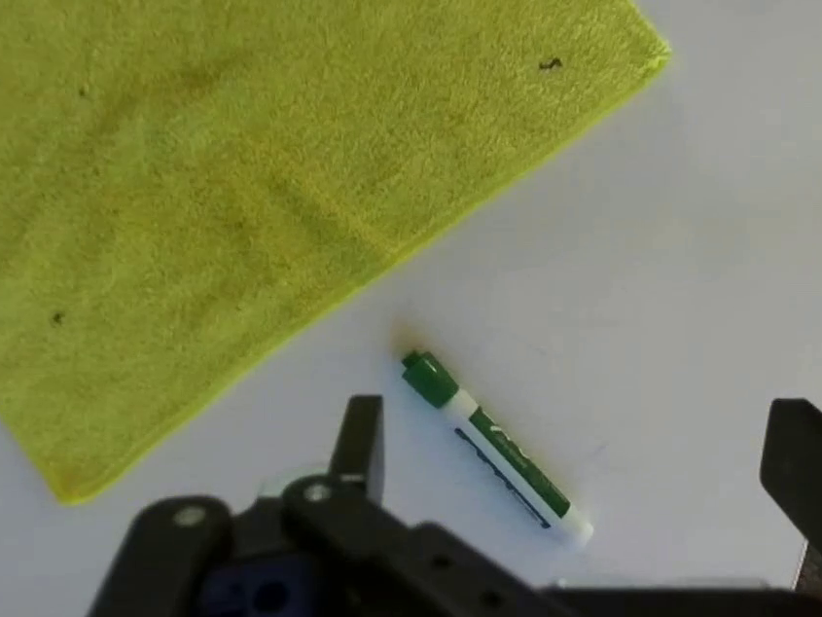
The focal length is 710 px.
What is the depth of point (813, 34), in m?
0.323
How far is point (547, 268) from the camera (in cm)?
34.0
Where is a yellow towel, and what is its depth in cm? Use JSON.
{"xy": [204, 184], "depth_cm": 34.3}
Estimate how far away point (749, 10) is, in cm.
32.4
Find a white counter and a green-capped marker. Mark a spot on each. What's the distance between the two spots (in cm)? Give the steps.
White counter: pixel (693, 252), depth: about 33.6 cm
Green-capped marker: pixel (505, 457), depth: about 33.5 cm
Offset in the image plane: about 13.1 cm
Depth offset = 33.6 - 33.5 = 0.1 cm
Total distance = sqrt(offset in the image plane^2 + depth offset^2) = sqrt(13.1^2 + 0.1^2) = 13.1 cm
